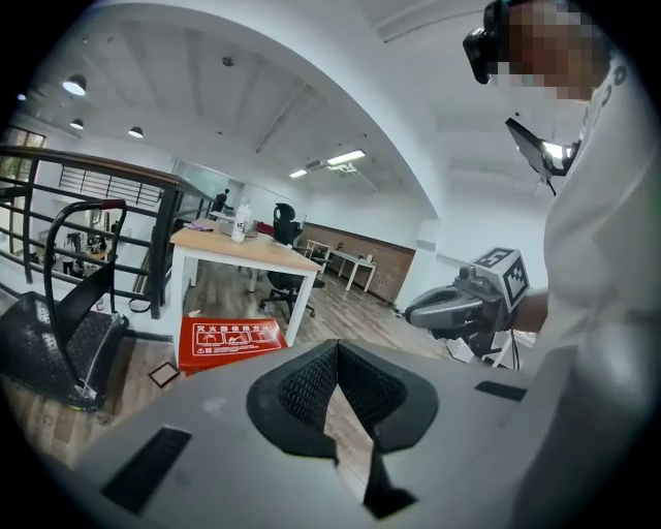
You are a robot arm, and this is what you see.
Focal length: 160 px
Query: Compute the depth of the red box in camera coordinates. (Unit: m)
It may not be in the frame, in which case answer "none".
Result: Depth: 0.43 m.
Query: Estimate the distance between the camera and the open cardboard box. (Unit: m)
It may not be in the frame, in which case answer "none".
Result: none
